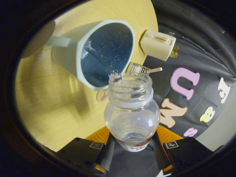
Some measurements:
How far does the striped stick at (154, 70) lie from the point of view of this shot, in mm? Roughly 269 mm.
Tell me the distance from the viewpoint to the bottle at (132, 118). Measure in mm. Close to 77 mm.
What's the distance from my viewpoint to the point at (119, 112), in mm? I'd estimate 80 mm.
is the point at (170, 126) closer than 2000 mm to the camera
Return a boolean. True
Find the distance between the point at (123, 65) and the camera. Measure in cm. 9.0 cm, roughly.
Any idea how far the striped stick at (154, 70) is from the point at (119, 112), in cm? Roughly 25.4 cm in a straight line.
